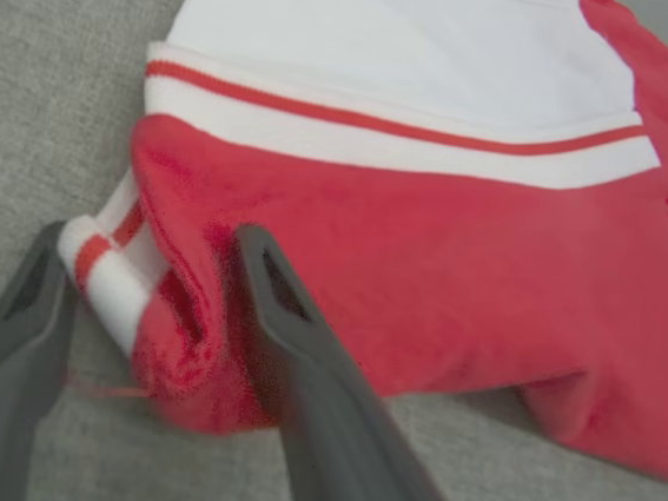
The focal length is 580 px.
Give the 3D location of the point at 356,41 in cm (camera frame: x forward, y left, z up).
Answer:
(15.5, -0.6, 5.5)

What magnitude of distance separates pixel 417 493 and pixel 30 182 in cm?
7.6

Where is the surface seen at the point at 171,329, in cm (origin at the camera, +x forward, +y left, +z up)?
(8.9, 2.5, -1.3)

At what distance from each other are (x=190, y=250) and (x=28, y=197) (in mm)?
30

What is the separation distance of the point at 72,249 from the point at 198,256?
0.073ft

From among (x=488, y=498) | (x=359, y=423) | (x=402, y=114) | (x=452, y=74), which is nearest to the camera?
(x=359, y=423)

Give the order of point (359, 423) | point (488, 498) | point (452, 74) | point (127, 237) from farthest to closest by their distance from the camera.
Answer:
point (452, 74), point (488, 498), point (127, 237), point (359, 423)

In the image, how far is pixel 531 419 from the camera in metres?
0.147

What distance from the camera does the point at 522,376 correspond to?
0.451 ft

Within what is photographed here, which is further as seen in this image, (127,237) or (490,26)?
(490,26)

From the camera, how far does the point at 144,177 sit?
0.103m

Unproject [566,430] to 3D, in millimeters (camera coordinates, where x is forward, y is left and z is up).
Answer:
(146, -49, -39)

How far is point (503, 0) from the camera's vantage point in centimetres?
21.1

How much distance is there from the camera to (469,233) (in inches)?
5.82

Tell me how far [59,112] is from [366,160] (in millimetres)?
70

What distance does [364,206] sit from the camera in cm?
13.3

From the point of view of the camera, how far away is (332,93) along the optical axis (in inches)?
5.59

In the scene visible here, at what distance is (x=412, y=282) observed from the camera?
0.431ft

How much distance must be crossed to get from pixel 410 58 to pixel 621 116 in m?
0.085

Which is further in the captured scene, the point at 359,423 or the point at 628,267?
the point at 628,267

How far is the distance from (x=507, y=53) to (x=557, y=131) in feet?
0.095

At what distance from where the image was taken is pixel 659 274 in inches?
7.32

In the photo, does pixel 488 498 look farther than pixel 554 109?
No
